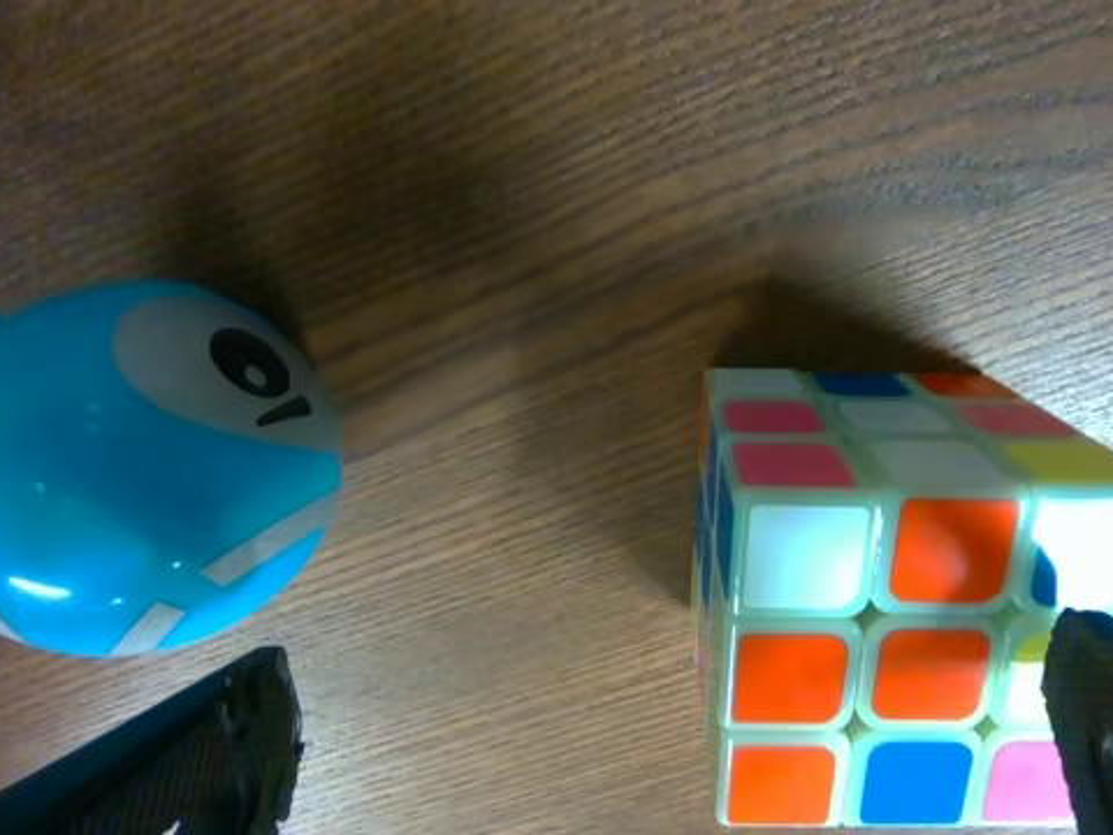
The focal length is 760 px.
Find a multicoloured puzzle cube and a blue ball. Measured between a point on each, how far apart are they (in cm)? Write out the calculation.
Multicoloured puzzle cube: pixel (921, 518), depth ≈ 9.5 cm
Blue ball: pixel (121, 427), depth ≈ 9.8 cm
Offset across the image ≈ 10.4 cm
Depth offset = 9.8 - 9.5 = 0.3 cm
Straight-line distance = √(offset across the image² + depth offset²) = √(10.4² + 0.3²) = 10.4 cm
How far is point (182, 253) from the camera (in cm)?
14.2
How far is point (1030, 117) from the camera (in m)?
0.132
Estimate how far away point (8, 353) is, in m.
0.100
